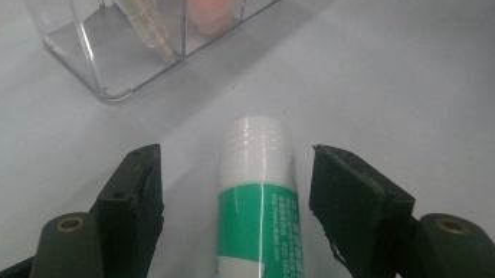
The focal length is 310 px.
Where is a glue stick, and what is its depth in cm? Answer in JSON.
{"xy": [259, 264], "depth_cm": 8.1}
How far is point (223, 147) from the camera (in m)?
0.109
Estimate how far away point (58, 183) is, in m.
0.116
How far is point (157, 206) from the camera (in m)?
0.089
